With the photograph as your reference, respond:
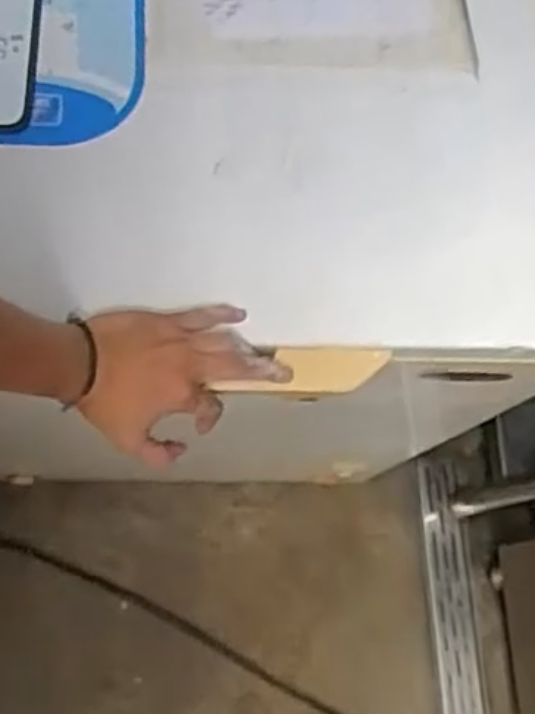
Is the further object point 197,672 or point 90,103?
point 197,672

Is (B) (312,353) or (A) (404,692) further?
(A) (404,692)

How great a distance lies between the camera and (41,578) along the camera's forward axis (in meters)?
1.301

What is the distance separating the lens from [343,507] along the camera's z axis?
134.5 cm

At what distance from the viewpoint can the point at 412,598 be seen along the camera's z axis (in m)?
1.328

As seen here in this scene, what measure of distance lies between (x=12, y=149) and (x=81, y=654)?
87.3 centimetres

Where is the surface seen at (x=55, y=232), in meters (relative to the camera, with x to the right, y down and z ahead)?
(-0.178, -0.104, 0.686)

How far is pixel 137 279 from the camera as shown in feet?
2.309

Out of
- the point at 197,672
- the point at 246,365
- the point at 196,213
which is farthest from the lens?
the point at 197,672

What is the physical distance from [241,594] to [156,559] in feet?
0.453

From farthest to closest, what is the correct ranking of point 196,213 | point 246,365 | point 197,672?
point 197,672, point 196,213, point 246,365

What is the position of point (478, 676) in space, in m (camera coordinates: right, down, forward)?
(0.304, 0.466, 1.386)

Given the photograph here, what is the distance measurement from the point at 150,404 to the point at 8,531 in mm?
801

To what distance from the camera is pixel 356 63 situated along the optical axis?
0.753 meters

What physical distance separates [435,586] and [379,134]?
88.0 cm

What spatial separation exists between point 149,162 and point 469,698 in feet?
3.343

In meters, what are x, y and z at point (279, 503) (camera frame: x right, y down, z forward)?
(0.014, 0.219, 1.350)

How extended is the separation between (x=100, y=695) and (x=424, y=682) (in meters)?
0.462

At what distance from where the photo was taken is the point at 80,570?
4.271 ft

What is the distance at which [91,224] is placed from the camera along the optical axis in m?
0.690

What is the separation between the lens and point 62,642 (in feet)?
4.223

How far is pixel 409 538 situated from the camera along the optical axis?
4.374ft

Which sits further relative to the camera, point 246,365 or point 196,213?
point 196,213
